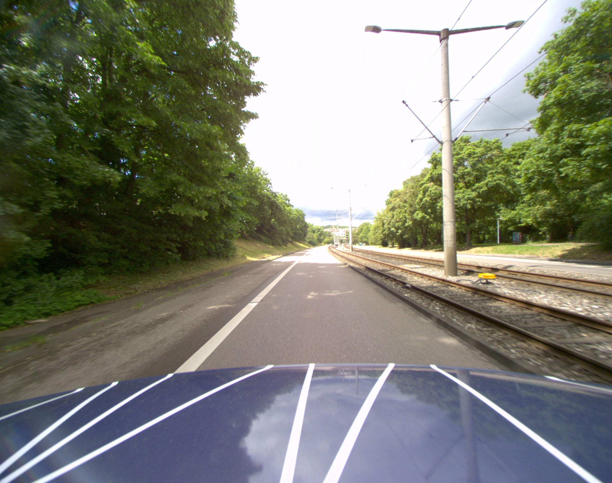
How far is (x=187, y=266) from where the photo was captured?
14189mm

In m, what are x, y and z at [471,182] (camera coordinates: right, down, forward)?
(19.27, -6.79, 26.93)

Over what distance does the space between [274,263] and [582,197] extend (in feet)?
79.3

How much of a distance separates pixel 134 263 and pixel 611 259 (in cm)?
2422

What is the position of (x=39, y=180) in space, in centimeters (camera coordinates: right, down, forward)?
(-544, -123, 500)

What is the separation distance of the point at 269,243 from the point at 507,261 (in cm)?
3870

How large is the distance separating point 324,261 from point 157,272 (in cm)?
1301

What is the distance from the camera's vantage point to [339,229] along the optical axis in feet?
233

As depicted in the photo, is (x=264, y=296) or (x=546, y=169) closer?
(x=264, y=296)

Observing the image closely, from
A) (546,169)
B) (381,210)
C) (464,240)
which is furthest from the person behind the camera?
(464,240)

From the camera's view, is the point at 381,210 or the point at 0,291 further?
the point at 381,210

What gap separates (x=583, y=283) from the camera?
24.3 feet

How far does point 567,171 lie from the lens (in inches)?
377

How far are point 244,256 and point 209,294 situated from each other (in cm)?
1628

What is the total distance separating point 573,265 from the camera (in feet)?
40.6

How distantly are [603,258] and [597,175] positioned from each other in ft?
23.9

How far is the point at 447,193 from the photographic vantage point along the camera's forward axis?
940cm

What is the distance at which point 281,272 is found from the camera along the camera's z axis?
14062mm

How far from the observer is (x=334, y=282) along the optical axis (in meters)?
10.2

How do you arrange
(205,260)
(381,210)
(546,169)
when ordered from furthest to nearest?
(381,210), (205,260), (546,169)

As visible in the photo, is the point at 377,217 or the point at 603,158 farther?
the point at 377,217

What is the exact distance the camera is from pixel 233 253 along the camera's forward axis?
21.4 metres

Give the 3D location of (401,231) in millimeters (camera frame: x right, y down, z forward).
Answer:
(17404, -1870, 42536)
